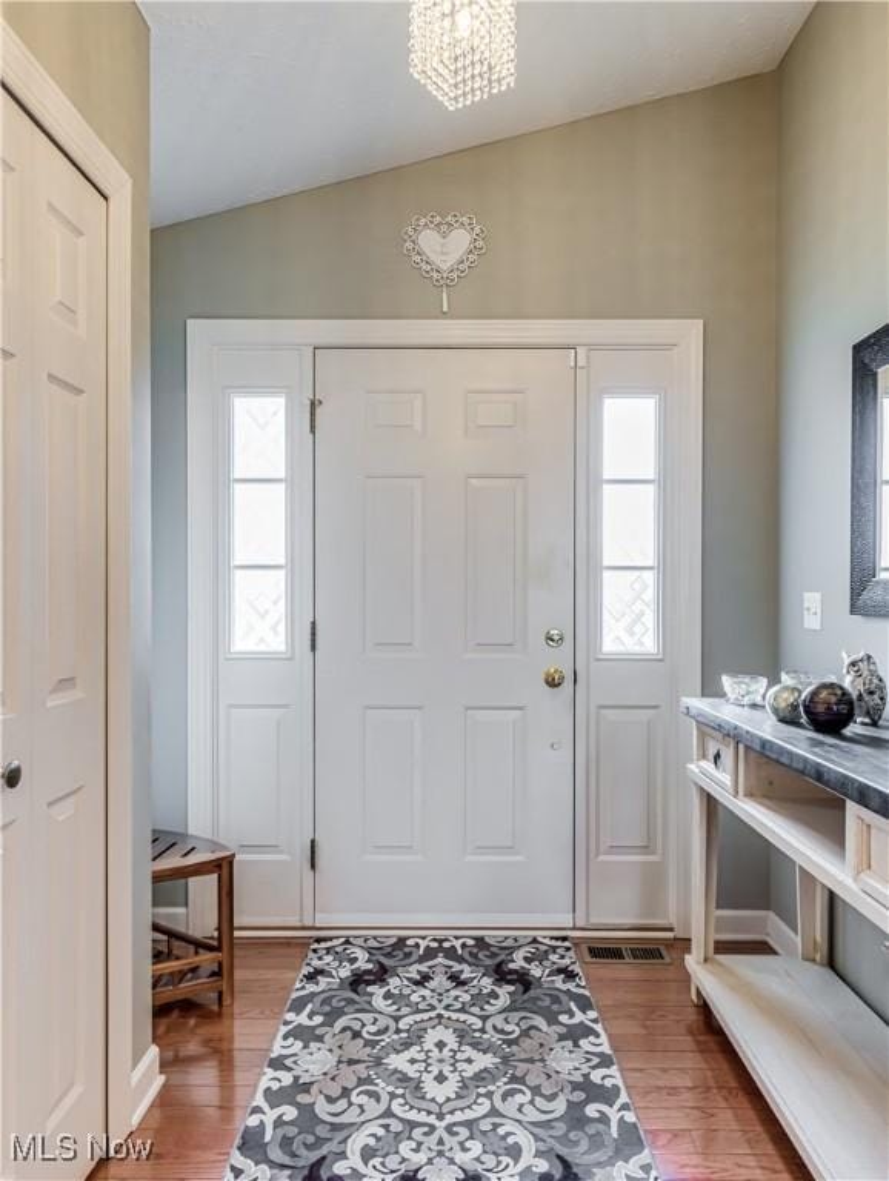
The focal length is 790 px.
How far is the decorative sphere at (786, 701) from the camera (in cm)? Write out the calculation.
Endpoints: (786, 681), (786, 725)
True size ≈ 10.6 cm
Size in pixels = 725 - 681 = 44 px
Distance from the camera = focal length * true size / size in pixels = 790 * 10.6 / 44 = 190.3 cm
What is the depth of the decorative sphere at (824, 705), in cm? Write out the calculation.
Endpoints: (829, 680), (829, 735)
True size ≈ 12.3 cm
Size in pixels = 735 - 680 = 55 px
Distance from the camera = focal length * true size / size in pixels = 790 * 12.3 / 55 = 176.7 cm
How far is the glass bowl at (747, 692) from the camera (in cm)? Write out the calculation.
Endpoints: (721, 685), (768, 685)
True size ≈ 13.3 cm
Size in pixels = 768 - 721 = 47 px
Distance from the camera = focal length * true size / size in pixels = 790 * 13.3 / 47 = 223.6 cm
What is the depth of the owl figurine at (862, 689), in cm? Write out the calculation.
Endpoints: (856, 653), (878, 726)
True size ≈ 18.1 cm
Size in pixels = sqrt((878 - 856)^2 + (726 - 653)^2) = 76 px
Distance from the camera = focal length * true size / size in pixels = 790 * 18.1 / 76 = 188.1 cm
